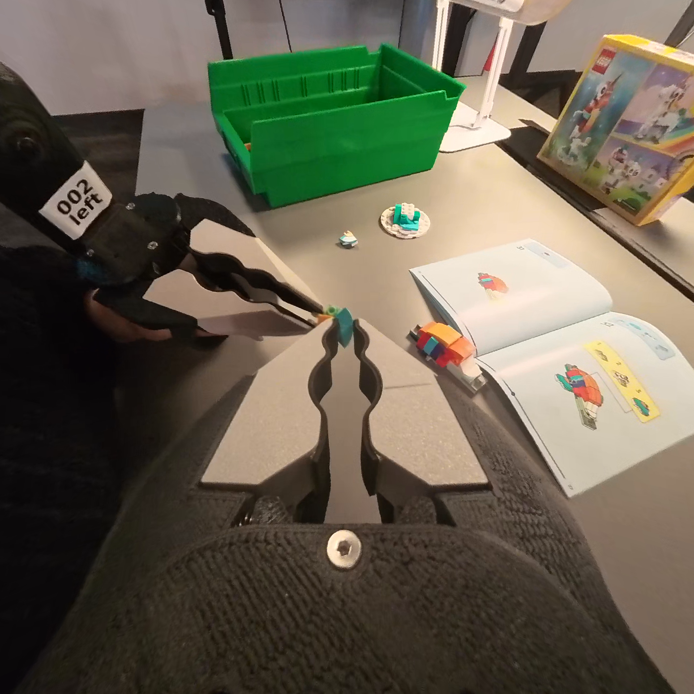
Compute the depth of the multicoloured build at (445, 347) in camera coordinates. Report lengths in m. 0.249 meters.
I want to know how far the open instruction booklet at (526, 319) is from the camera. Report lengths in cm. I'd estimate 28.6 centimeters.
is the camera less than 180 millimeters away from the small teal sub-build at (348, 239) No.
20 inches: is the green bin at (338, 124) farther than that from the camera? No.
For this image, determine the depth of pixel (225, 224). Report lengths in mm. It's 183 millimeters away.
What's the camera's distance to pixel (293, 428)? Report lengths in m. It's roughly 0.078 meters from the lens.
